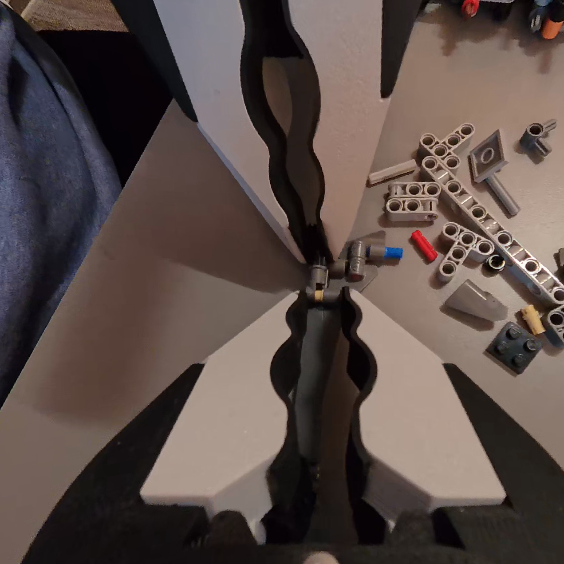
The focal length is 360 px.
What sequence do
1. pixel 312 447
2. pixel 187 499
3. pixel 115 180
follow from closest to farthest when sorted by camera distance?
pixel 187 499 → pixel 312 447 → pixel 115 180

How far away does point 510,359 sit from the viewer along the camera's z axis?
132 mm

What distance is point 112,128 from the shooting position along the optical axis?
0.336 meters

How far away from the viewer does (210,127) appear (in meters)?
0.130

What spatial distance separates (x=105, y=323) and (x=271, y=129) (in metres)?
0.123

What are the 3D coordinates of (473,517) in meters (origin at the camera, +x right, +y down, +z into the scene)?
(0.032, 0.040, 0.052)

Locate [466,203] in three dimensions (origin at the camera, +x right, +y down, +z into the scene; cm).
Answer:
(8.3, -3.4, 15.6)

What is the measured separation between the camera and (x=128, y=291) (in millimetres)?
189

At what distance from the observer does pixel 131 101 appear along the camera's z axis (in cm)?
34.6

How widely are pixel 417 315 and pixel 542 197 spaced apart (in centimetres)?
7.9

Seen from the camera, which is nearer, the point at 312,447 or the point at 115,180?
the point at 312,447

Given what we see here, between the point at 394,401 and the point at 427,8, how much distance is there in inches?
8.73

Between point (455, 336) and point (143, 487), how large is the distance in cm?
12.8

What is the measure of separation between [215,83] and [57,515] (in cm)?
11.8

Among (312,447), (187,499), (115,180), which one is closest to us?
(187,499)

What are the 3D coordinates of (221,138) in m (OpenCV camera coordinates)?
(-0.019, -0.047, 0.131)

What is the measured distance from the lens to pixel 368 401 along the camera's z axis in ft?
0.255

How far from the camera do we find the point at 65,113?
0.277m

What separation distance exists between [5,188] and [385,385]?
0.211 metres

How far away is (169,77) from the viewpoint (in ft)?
0.410

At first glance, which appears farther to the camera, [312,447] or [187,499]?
[312,447]

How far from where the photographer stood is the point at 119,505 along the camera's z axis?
0.061 meters
